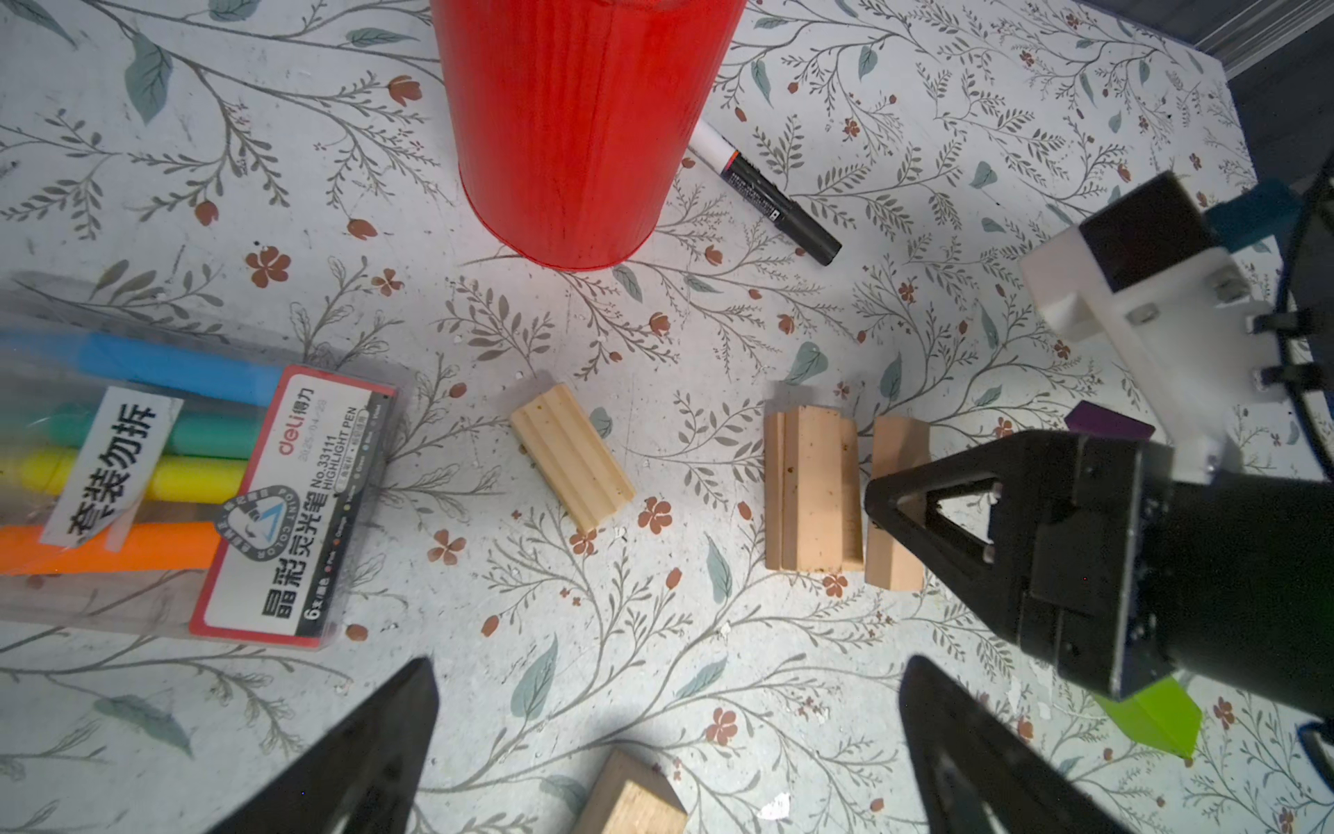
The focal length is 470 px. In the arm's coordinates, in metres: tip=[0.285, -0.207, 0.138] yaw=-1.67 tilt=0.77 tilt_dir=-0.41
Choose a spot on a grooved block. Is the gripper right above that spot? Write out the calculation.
Grooved block: pixel (572, 459)
Going straight down, the gripper lands at: (582, 611)
Offset right in the image ~ -0.009 m
Offset up in the image ~ 0.060 m
Image right, in the arm's axes = (cos(yaw), sin(yaw)) = (cos(-1.67), sin(-1.67)) = (-0.099, -0.995)
Image up, in the arm's axes = (-sin(yaw), cos(yaw)) = (0.995, -0.099)
Move = offset right * image right + offset up * image up = -0.009 * (-0.099, -0.995) + 0.060 * (0.995, -0.099) = (0.061, 0.003) m
Target = tip + move = (0.285, -0.207) + (0.061, 0.003) = (0.346, -0.204) m
Length of the move = sqrt(0.061**2 + 0.003**2) = 0.061 m
Lined up (within 0.02 m)? 0.061 >= 0.02, so no
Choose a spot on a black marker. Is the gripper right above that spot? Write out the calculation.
Black marker: pixel (765, 192)
Going straight down, the gripper lands at: (582, 611)
Offset right in the image ~ 0.093 m
Offset up in the image ~ 0.210 m
Image right, in the arm's axes = (cos(yaw), sin(yaw)) = (cos(-1.67), sin(-1.67)) = (-0.099, -0.995)
Image up, in the arm's axes = (-sin(yaw), cos(yaw)) = (0.995, -0.099)
Move = offset right * image right + offset up * image up = 0.093 * (-0.099, -0.995) + 0.210 * (0.995, -0.099) = (0.200, -0.113) m
Target = tip + move = (0.285, -0.207) + (0.200, -0.113) = (0.485, -0.320) m
Length of the move = sqrt(0.200**2 + (-0.113)**2) = 0.230 m
Lined up (within 0.02 m)? 0.230 >= 0.02, so no
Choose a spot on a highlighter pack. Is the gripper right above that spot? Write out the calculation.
Highlighter pack: pixel (181, 491)
Going straight down, the gripper lands at: (582, 611)
Offset right in the image ~ -0.145 m
Offset up in the image ~ 0.044 m
Image right, in the arm's axes = (cos(yaw), sin(yaw)) = (cos(-1.67), sin(-1.67)) = (-0.099, -0.995)
Image up, in the arm's axes = (-sin(yaw), cos(yaw)) = (0.995, -0.099)
Move = offset right * image right + offset up * image up = -0.145 * (-0.099, -0.995) + 0.044 * (0.995, -0.099) = (0.058, 0.140) m
Target = tip + move = (0.285, -0.207) + (0.058, 0.140) = (0.343, -0.067) m
Length of the move = sqrt(0.058**2 + 0.140**2) = 0.152 m
Lined up (within 0.02 m)? 0.152 >= 0.02, so no
